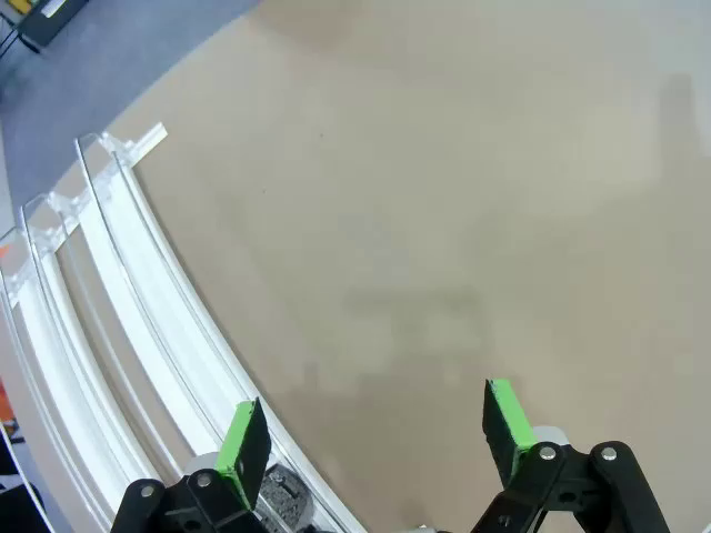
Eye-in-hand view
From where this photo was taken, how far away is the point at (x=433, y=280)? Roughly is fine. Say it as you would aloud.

Ten inches

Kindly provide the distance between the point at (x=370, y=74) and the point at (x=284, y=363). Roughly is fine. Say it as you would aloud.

Eight inches

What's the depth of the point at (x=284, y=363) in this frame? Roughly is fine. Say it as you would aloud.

Ten inches

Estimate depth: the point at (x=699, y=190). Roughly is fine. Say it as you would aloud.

Nine inches

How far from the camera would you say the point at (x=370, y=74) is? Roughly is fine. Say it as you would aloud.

Eleven inches

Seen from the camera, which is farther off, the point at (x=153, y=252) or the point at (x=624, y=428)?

The point at (x=153, y=252)

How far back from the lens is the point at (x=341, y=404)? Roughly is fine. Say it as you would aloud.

Ten inches

